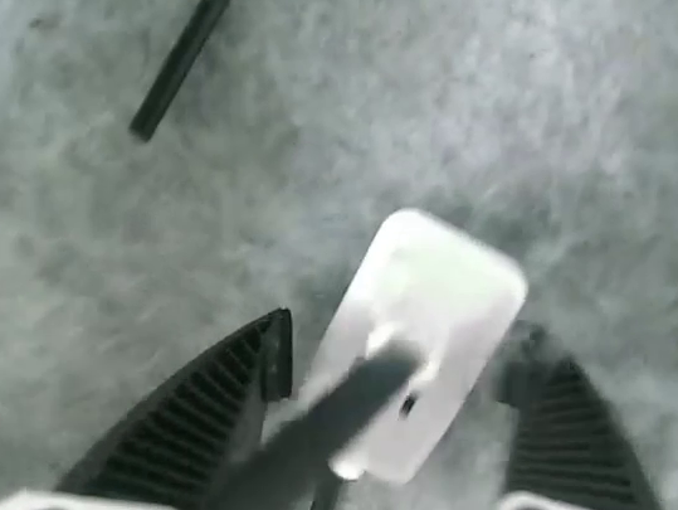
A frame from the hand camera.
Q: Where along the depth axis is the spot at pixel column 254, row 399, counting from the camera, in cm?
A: 10.7 cm
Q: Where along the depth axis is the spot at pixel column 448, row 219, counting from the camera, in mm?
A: 136 mm
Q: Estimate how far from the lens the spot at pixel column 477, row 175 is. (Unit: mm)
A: 134 mm
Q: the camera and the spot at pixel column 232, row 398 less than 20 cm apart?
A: yes
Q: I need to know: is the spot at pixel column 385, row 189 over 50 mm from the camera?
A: yes
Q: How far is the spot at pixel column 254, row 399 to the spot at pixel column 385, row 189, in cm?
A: 5.8 cm
